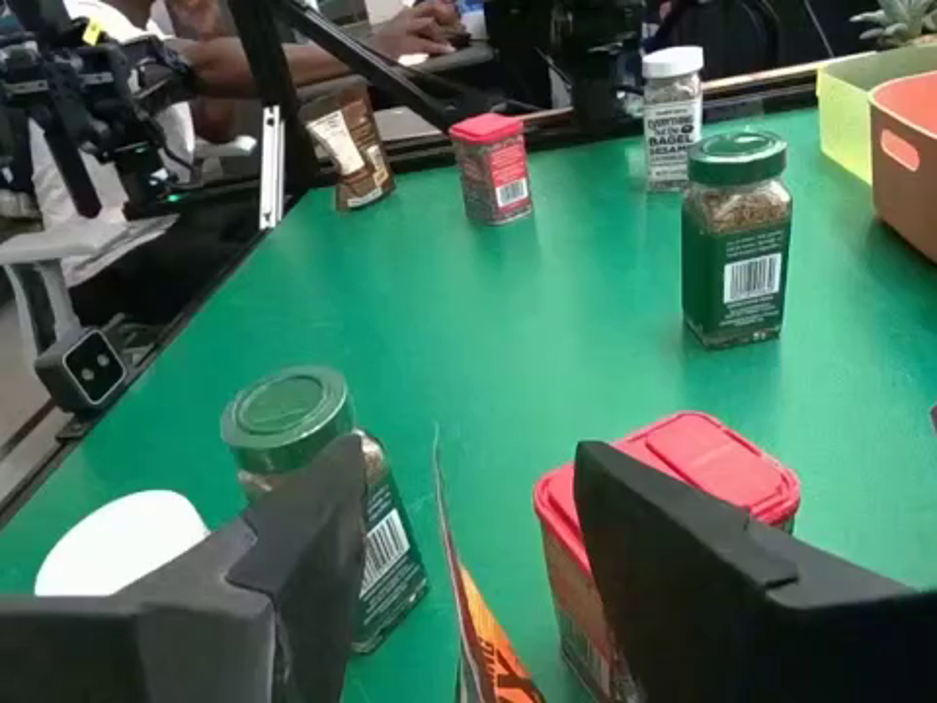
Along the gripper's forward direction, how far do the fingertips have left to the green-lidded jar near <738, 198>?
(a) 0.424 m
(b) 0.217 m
b
